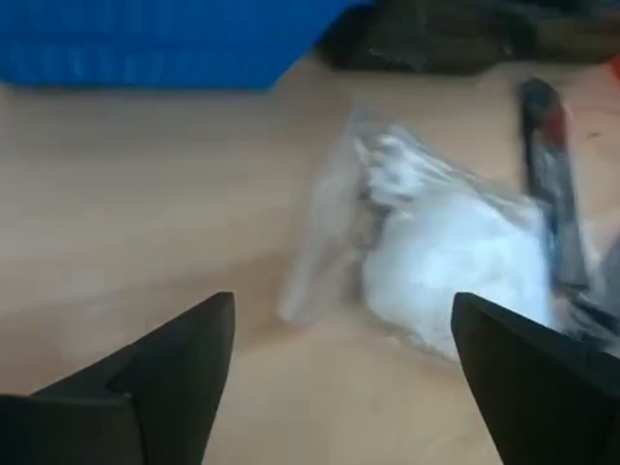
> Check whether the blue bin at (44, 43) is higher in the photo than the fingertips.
Yes.
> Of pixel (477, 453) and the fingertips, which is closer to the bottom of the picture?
Pixel (477, 453) is nearer the bottom of the picture than the fingertips.
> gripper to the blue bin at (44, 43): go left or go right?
My answer: left.
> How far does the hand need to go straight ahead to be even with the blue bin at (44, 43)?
About 2.3 cm along the axis.
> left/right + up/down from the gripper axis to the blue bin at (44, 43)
Move 8.1 cm to the left and 6.6 cm up.
